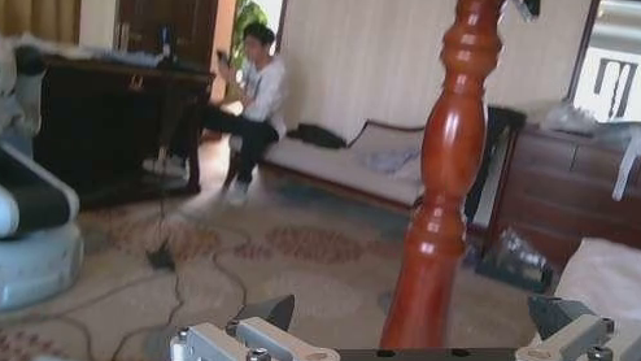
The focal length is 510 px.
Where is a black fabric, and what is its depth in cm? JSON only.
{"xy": [309, 134], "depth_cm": 403.3}
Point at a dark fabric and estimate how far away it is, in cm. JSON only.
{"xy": [502, 118], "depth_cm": 289.8}
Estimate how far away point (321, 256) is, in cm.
279.0
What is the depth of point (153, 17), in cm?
421.1
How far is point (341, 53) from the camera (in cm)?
407.9
